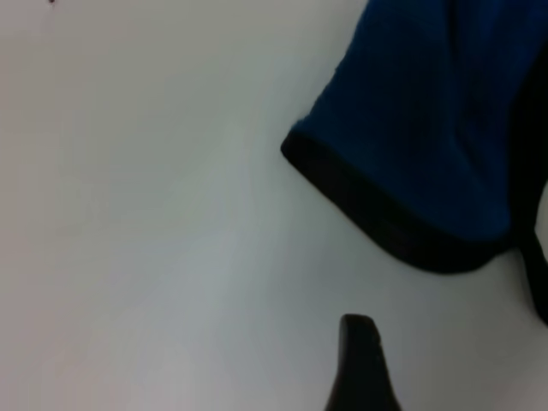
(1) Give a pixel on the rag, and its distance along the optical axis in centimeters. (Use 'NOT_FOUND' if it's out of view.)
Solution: (x=428, y=128), 21.8 centimetres
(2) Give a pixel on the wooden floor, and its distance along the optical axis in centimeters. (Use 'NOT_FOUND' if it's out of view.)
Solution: NOT_FOUND
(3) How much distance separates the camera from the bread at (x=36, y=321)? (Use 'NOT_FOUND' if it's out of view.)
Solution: NOT_FOUND
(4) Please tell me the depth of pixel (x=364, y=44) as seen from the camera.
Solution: Approximately 21.3 centimetres.
